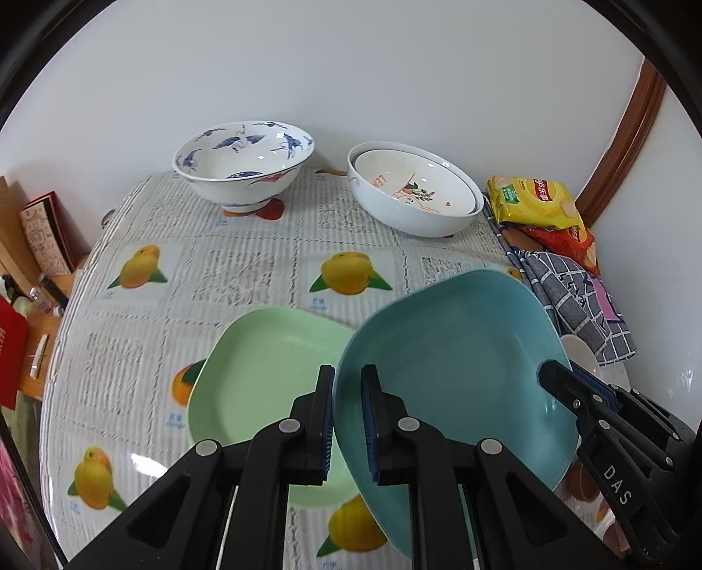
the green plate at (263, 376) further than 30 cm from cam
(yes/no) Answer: No.
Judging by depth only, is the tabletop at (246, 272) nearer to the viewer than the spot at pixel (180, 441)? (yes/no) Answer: No.
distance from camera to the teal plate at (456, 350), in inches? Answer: Approximately 5.6 in.
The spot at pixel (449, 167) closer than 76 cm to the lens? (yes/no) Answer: Yes.
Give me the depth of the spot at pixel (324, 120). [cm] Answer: Approximately 34.8 cm.
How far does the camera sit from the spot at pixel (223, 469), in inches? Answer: Approximately 2.4 in.
